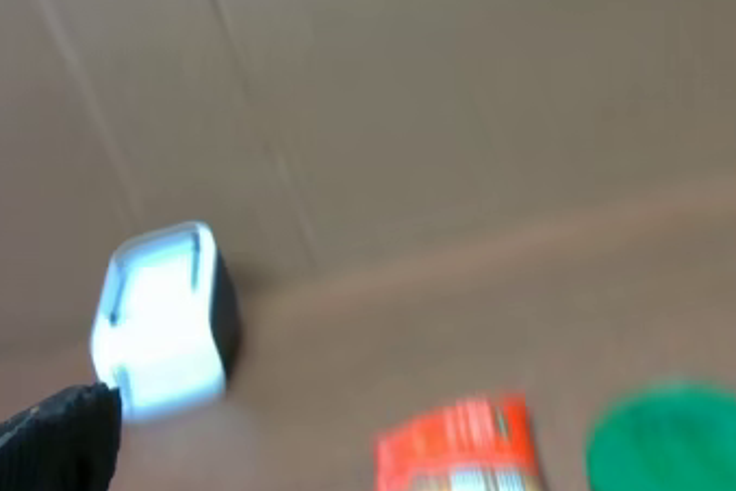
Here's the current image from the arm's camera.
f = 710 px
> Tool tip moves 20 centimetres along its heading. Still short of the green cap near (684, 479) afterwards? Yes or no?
no
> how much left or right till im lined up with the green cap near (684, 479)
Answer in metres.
right by 0.076
